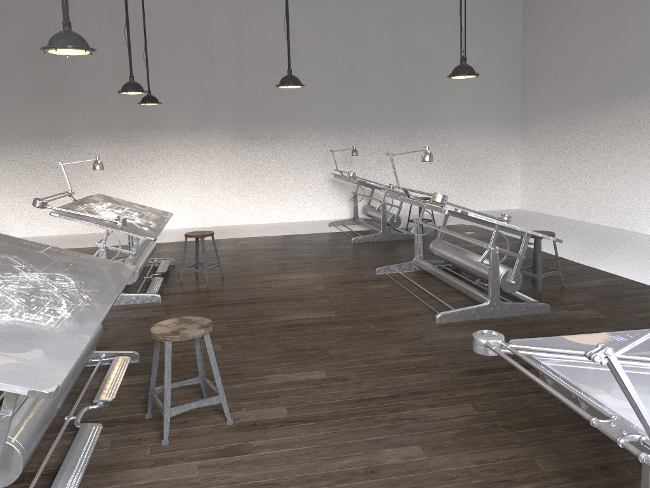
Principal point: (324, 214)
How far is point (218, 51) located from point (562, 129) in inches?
245

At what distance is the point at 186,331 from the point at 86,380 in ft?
3.83

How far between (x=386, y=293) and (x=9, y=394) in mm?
3687

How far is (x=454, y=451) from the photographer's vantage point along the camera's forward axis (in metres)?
2.59

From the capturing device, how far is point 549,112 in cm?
1022

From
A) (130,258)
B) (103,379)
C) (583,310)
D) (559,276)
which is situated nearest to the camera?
(103,379)

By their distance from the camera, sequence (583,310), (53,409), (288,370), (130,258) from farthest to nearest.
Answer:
1. (130,258)
2. (583,310)
3. (288,370)
4. (53,409)

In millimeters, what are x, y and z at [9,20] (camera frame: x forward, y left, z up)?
(9277, 5201, 3208)

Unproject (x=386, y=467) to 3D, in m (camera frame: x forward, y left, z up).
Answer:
(2.48, -0.27, -1.12)

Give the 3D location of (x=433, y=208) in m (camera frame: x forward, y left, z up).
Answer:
(4.62, -0.90, 0.05)

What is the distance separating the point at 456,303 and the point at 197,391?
2.51 metres

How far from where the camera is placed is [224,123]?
398 inches

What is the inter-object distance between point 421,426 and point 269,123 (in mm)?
8064

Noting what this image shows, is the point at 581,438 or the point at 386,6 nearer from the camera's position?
the point at 581,438

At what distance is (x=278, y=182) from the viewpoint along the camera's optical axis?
10425mm

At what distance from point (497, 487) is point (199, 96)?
28.9 ft

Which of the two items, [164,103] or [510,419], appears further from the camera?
[164,103]

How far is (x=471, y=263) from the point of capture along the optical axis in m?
5.10

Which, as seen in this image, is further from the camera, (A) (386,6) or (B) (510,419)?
(A) (386,6)

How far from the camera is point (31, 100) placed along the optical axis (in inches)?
373

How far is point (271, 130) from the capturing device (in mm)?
10286

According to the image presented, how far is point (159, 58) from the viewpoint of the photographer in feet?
32.1

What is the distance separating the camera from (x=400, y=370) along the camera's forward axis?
3.53m
